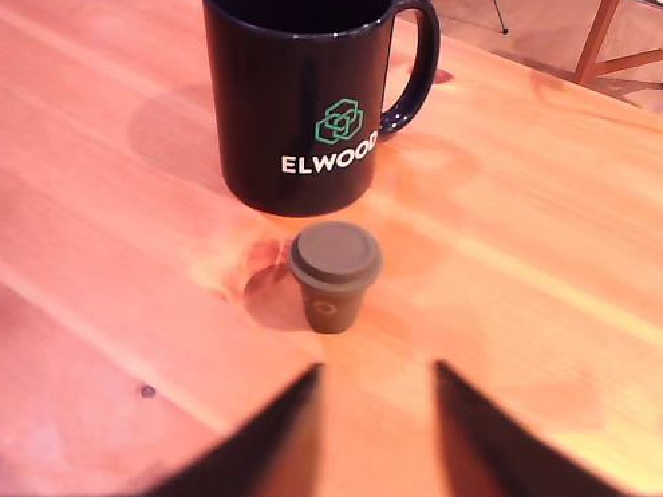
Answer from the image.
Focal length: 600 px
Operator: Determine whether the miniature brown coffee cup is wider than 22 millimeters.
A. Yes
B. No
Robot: A
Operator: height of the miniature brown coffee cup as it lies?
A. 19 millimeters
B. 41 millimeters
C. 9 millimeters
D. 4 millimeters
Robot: B
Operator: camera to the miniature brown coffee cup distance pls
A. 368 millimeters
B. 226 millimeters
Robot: B
